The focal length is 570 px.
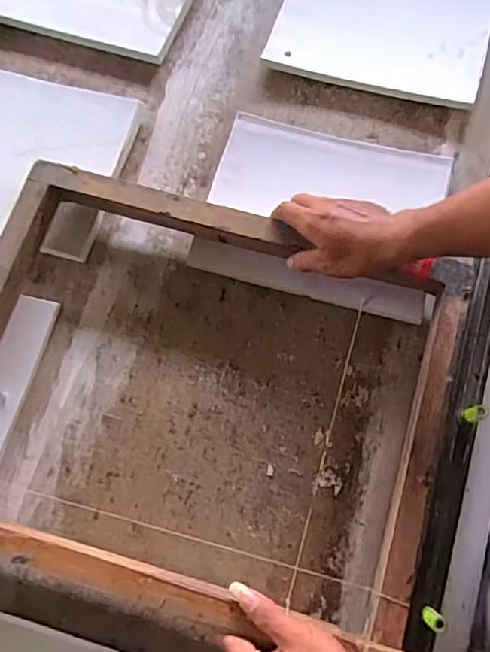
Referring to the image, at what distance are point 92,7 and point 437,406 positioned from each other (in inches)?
25.97

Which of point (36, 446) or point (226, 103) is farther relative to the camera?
point (226, 103)

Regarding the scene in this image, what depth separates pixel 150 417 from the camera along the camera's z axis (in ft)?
2.031

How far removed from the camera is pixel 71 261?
0.669m

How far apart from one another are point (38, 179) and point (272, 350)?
32.1 centimetres

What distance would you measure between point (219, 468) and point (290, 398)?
10.3 cm

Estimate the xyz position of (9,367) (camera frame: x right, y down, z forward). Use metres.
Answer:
(-0.253, 0.044, 0.629)

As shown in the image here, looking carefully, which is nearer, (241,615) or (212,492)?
(241,615)

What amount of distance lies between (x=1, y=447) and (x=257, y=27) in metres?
0.596

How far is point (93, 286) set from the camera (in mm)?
659

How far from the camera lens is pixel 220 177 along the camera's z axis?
0.650m

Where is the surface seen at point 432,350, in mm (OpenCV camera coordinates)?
(189, 24, 567)

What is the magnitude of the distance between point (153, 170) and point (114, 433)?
0.316 m

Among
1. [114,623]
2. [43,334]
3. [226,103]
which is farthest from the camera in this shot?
[226,103]

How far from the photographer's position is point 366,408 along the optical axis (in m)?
0.603

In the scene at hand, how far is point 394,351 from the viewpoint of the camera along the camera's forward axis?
0.614 metres

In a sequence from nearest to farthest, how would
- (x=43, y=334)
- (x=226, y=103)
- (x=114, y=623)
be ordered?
(x=114, y=623)
(x=43, y=334)
(x=226, y=103)

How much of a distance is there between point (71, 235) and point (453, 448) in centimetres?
47.3

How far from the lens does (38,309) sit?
0.646 m

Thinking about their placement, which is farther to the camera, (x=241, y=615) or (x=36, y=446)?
(x=36, y=446)

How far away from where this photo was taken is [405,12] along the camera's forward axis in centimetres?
69.9

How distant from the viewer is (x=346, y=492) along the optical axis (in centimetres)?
58.6

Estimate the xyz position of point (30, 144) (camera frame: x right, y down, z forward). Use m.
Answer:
(-0.267, -0.227, 0.716)
